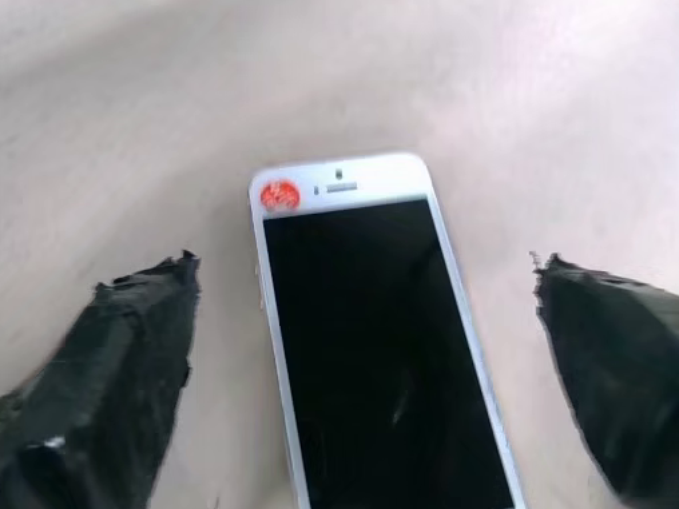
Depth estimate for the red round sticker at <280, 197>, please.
157 mm
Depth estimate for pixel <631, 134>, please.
185 mm
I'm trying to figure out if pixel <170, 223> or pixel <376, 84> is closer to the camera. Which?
pixel <170, 223>
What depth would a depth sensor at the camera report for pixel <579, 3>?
207 mm
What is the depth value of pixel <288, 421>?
131 mm
